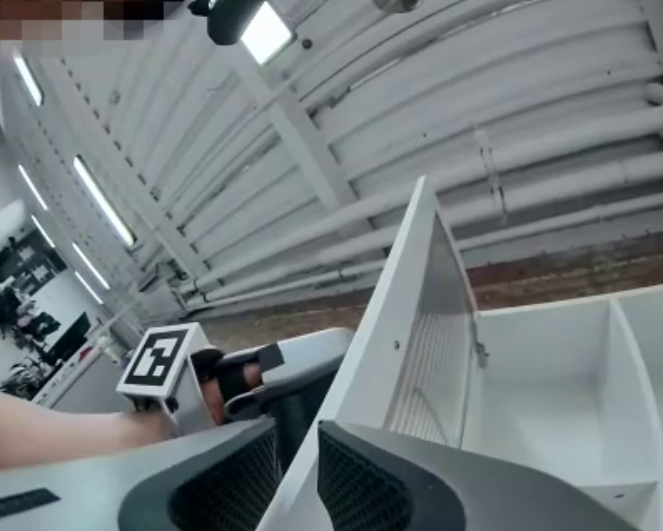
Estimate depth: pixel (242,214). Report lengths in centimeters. I'd estimate 199.1 cm.
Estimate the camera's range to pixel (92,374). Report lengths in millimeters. About 1195 mm from the camera.
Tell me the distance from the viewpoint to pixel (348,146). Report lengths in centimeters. Looks like 138.5 cm.
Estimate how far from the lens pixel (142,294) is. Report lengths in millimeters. The camera is 3301 mm from pixel (142,294).
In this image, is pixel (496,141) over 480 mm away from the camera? yes
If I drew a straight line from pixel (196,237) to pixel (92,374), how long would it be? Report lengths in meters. Looks like 1.629 m.
